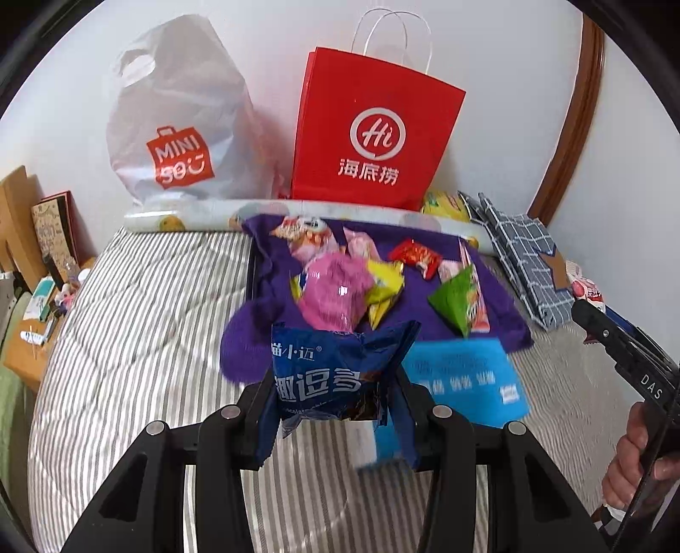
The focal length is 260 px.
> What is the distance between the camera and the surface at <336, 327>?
0.220 meters.
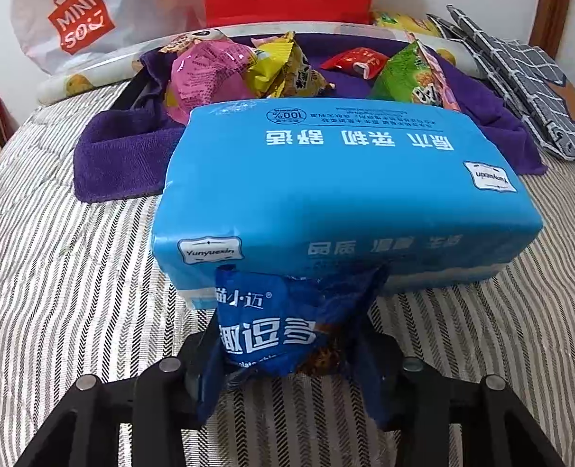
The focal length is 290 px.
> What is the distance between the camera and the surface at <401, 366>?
0.074 meters.
